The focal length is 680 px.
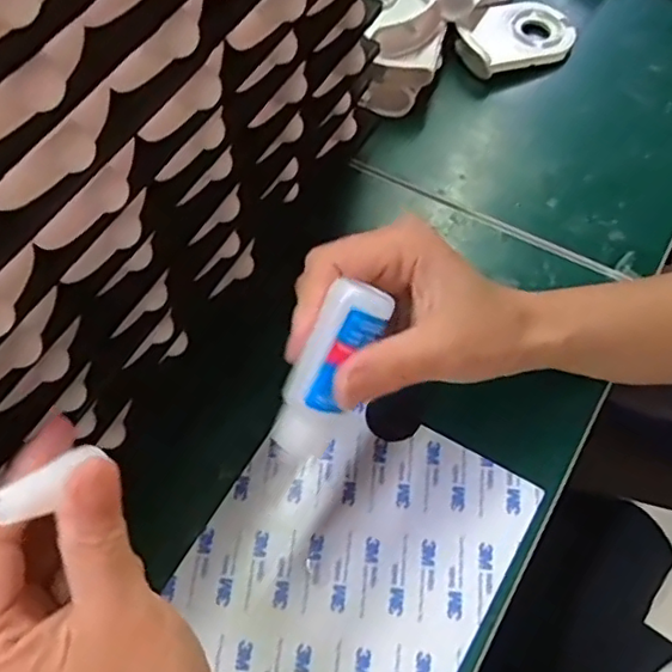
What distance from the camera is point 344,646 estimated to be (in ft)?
1.01

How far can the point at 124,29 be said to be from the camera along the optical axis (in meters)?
0.23

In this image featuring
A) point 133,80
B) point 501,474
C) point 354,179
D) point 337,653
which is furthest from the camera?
point 354,179

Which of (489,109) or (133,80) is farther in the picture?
(489,109)

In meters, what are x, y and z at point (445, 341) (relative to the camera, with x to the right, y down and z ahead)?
(0.045, 0.003, 0.279)

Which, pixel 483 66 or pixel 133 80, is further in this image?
pixel 483 66

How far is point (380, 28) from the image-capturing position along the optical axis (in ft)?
1.42

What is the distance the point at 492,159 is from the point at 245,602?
0.31 metres

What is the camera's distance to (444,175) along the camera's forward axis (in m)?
0.45

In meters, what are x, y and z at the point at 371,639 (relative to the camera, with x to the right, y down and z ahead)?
(0.016, 0.141, 0.310)

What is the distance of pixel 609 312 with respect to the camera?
33.0 cm

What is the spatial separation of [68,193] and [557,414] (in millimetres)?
260

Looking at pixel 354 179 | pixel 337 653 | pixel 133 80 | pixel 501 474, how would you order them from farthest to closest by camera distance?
pixel 354 179, pixel 501 474, pixel 337 653, pixel 133 80

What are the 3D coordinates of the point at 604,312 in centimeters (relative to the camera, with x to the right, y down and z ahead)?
(12.8, -1.1, 32.9)

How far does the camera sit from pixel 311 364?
10.47 inches

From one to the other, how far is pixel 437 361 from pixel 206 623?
166mm

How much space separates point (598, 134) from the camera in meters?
0.46

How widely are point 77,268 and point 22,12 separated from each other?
110 mm

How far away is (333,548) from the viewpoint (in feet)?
1.08

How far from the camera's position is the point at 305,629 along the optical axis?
0.31m

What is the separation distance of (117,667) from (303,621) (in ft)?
0.41

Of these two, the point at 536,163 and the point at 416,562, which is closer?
the point at 416,562

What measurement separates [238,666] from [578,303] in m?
0.23
